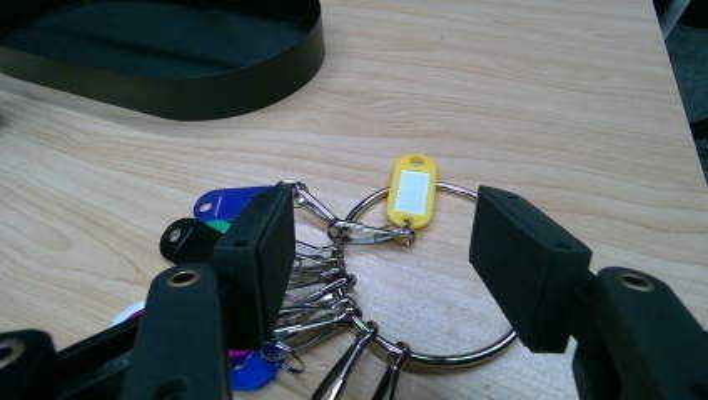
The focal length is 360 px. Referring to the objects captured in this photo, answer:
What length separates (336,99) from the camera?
0.777 ft

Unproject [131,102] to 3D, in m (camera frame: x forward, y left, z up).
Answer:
(0.231, 0.142, 0.062)

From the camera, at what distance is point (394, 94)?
238 millimetres

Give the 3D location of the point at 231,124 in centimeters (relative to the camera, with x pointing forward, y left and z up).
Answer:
(22.4, 7.5, 4.7)

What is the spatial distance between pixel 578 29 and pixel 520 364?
276 millimetres

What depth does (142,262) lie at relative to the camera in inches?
6.39

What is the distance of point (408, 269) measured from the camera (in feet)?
0.507

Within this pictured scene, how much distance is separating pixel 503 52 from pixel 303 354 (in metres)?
0.249

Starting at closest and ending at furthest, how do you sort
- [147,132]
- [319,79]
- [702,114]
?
[147,132]
[319,79]
[702,114]

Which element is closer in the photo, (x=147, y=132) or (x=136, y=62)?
(x=147, y=132)

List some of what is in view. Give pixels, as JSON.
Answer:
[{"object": "key ring", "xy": [470, 357]}]

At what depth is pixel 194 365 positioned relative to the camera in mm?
49

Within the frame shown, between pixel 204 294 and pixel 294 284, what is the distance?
8.5 cm

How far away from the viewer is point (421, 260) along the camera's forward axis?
0.157 meters

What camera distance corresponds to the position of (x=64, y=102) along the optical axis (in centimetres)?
24.7

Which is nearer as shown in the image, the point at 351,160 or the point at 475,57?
the point at 351,160

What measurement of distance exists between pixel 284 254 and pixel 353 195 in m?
0.093

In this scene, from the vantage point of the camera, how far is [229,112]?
0.226 m
